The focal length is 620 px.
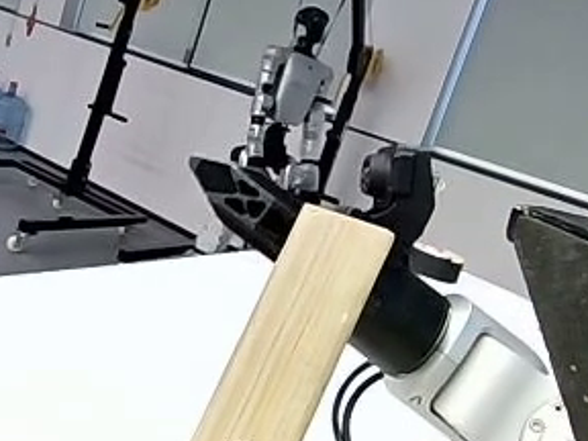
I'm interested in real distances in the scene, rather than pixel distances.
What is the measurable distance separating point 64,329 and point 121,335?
0.176 ft

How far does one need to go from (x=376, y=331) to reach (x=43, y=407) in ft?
0.889

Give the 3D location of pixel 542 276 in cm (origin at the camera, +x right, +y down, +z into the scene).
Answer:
(3.5, 0.8, 9.2)

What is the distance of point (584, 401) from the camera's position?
80mm

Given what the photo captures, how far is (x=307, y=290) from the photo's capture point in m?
0.180

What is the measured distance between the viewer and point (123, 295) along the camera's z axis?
676 millimetres

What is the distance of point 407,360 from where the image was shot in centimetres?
32.3

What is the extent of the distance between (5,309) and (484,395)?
0.427 metres

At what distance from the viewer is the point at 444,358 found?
1.059 feet

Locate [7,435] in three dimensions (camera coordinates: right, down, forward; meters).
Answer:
(-0.188, 0.140, 0.408)

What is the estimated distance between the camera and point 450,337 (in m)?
0.324

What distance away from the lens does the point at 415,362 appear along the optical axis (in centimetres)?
32.4

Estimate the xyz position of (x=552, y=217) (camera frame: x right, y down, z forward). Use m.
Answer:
(0.036, -0.001, 0.091)

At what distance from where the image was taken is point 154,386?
528 millimetres

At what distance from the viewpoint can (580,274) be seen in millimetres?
82
